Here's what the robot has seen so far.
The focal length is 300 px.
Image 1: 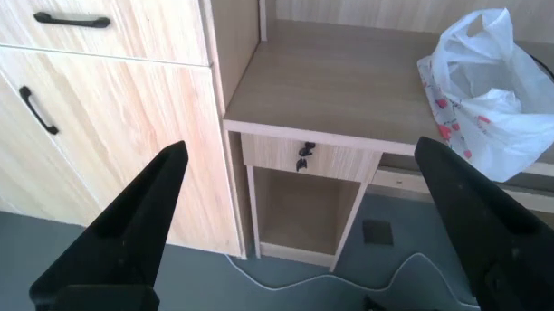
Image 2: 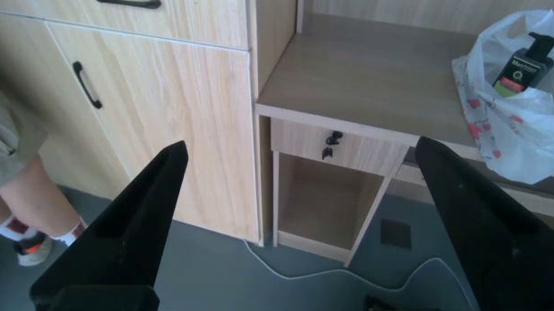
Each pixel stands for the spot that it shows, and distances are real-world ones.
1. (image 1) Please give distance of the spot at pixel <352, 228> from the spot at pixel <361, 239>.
53 millimetres
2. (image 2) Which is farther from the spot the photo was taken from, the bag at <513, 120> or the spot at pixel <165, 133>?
the spot at pixel <165, 133>
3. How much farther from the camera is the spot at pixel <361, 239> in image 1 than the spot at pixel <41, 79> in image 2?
359 millimetres
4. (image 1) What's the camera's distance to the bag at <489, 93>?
433 millimetres
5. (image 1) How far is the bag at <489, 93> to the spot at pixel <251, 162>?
426 millimetres
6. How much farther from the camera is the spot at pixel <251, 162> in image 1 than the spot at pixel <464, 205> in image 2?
529 millimetres
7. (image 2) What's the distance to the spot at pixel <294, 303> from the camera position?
926 millimetres
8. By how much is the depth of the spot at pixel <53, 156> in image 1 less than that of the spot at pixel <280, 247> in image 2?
318 millimetres
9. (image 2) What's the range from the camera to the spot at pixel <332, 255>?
981 millimetres
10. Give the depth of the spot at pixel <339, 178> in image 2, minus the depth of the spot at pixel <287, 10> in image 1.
300 millimetres
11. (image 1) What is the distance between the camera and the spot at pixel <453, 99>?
485 millimetres
